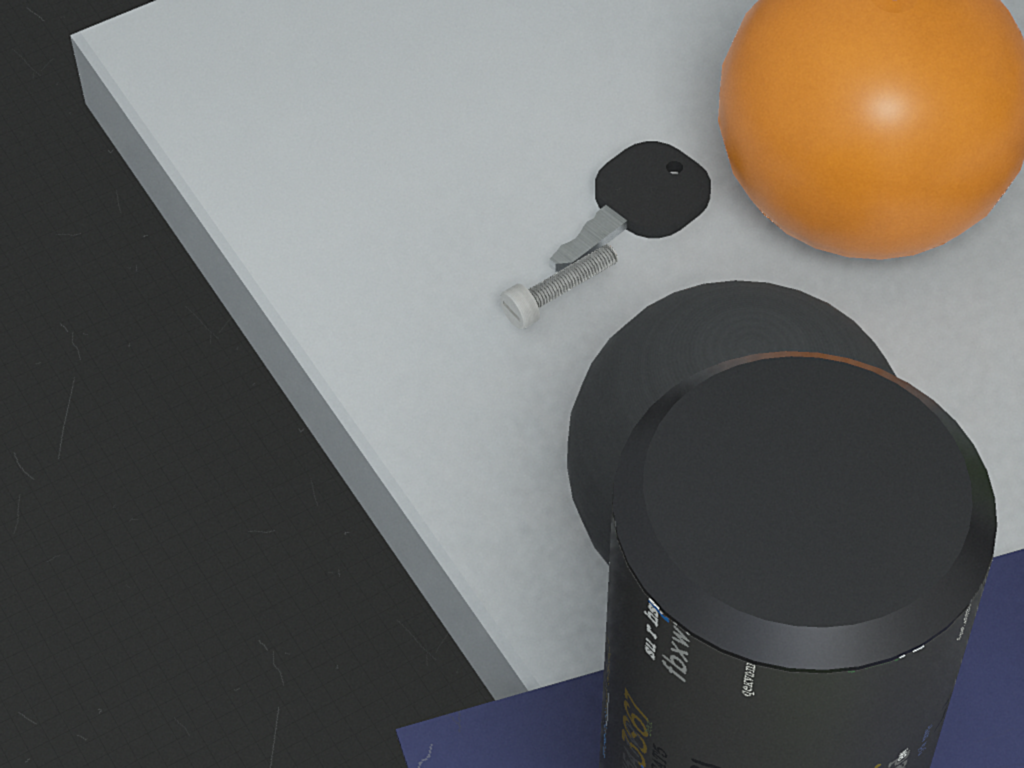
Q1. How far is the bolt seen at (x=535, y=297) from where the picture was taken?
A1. about 497 mm

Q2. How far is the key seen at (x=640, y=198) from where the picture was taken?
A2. about 518 mm

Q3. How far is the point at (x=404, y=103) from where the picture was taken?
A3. about 542 mm

